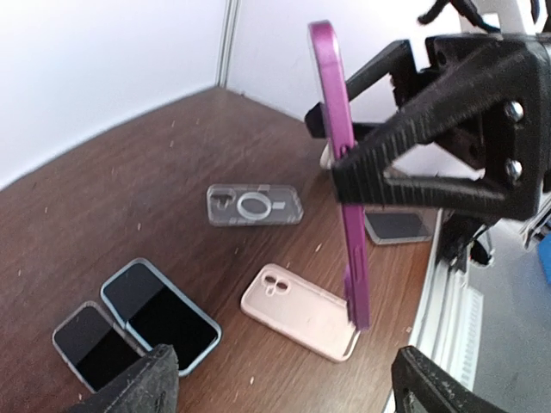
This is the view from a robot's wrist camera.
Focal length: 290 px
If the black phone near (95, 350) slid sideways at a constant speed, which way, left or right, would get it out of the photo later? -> right
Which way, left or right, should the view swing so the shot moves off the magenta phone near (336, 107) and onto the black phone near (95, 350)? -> left
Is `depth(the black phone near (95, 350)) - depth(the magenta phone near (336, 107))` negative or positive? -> positive
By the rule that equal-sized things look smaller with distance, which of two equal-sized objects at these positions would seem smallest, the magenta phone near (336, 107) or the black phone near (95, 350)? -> the black phone
